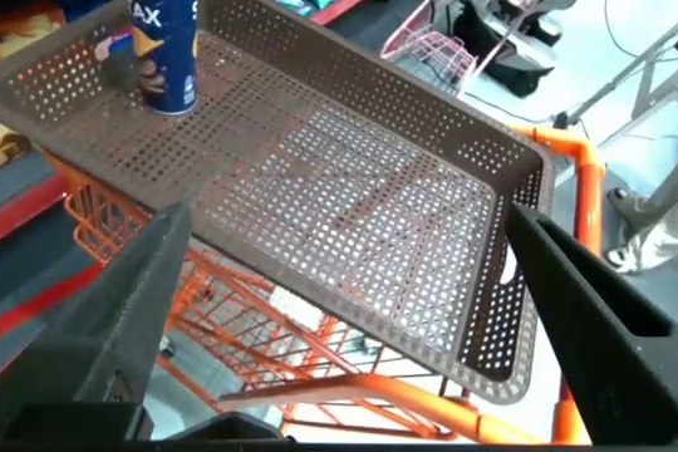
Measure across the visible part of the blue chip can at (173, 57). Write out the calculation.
Physical size ≈ 5.7 cm
Opposite edges: (138, 57), (195, 57)
Apparent size = 195 - 138 = 57 px
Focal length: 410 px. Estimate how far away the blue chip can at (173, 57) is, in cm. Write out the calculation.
Depth = focal length · physical size / apparent size = 410 · 5.7 / 57 = 41.0 cm
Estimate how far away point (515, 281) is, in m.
0.415
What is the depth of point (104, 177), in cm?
35.8
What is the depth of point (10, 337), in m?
0.882
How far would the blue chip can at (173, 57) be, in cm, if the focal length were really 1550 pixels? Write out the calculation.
Depth = focal length · physical size / apparent size = 1550 · 5.7 / 57 = 155.0 cm
